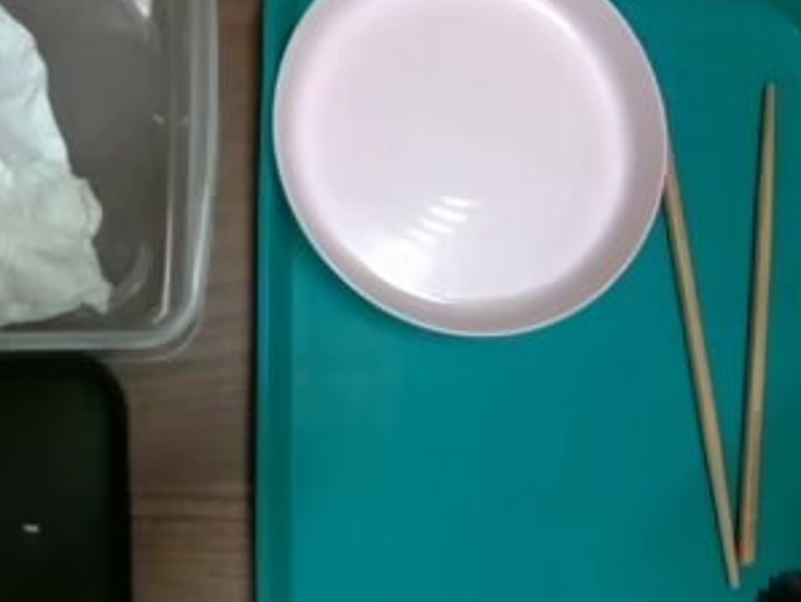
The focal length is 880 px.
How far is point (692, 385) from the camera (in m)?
0.429
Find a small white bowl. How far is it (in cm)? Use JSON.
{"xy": [466, 95], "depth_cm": 41.5}
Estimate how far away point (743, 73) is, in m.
0.450
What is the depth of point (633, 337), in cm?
42.6
